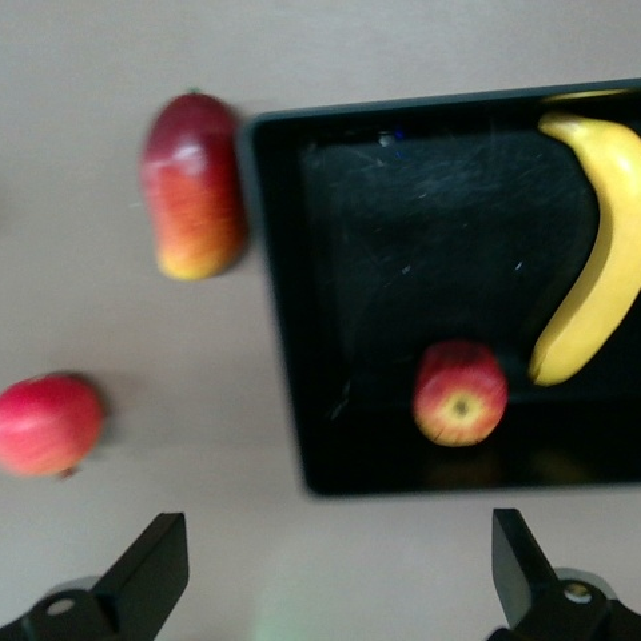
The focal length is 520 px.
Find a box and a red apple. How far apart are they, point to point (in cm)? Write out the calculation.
Box: at (419, 223), depth ≈ 37.0 cm
Red apple: at (461, 383), depth ≈ 34.9 cm
Difference in the image plane ≈ 11.5 cm
Depth difference = 37.0 − 34.9 = 2.1 cm
Total distance = √(difference in the image plane² + depth difference²) = √(11.5² + 2.1²) = 11.7 cm
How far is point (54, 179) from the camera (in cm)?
37.0
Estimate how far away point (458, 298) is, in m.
0.390
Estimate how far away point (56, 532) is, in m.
0.500
